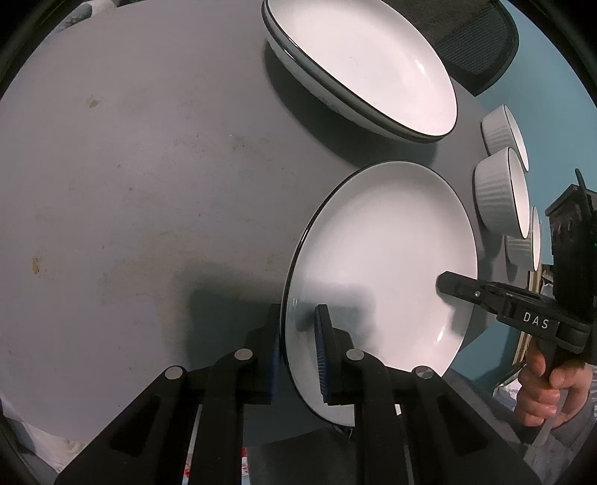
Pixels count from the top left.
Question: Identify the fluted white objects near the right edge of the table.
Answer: They are small white ramekin-style bowls with ribbed sides.

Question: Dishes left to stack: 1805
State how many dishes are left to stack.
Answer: 1805 dishes

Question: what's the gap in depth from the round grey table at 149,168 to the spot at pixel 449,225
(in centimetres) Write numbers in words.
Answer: Six centimetres

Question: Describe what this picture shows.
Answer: A wrist-style camera looks down past black gripper fingers at white dark-rimmed dishes and small ribbed bowls on a grey table, with a hand holding another black gripper device at the right.

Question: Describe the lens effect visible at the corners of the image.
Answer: Dark, curved fisheye-style corners

